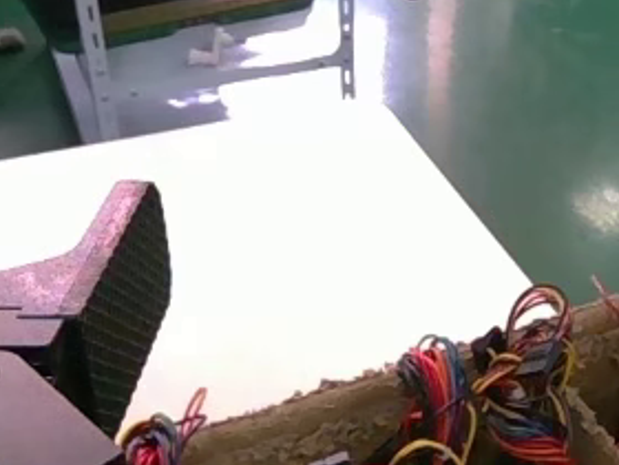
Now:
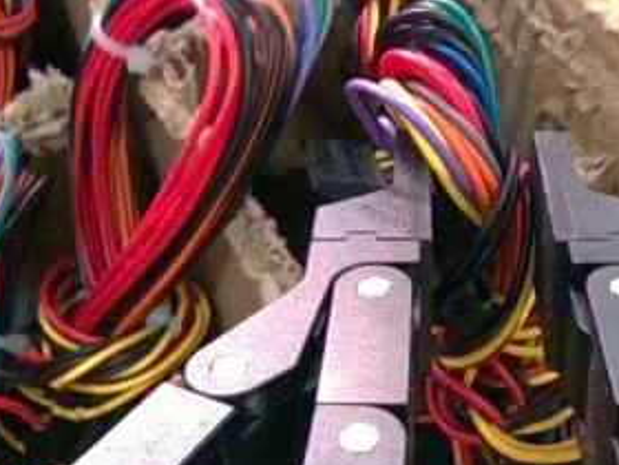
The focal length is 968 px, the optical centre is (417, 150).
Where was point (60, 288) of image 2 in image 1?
out of view
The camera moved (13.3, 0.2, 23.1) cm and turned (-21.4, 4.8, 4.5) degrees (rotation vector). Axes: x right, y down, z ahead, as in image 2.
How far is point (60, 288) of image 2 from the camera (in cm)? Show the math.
In image 1: out of view, so can't triangulate
Depth ~ 22.2 cm
